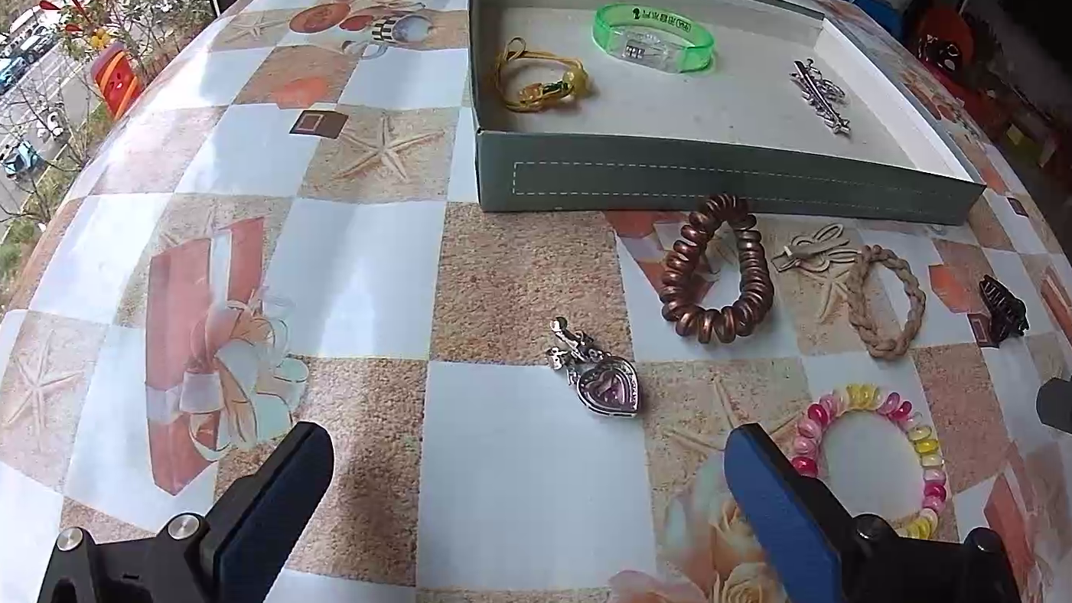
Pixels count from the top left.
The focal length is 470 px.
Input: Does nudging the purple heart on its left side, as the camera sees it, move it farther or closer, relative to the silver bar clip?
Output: Closer
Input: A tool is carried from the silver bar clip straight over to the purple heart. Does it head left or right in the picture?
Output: Left
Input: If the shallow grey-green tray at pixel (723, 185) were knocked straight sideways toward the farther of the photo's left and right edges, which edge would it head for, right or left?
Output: Left
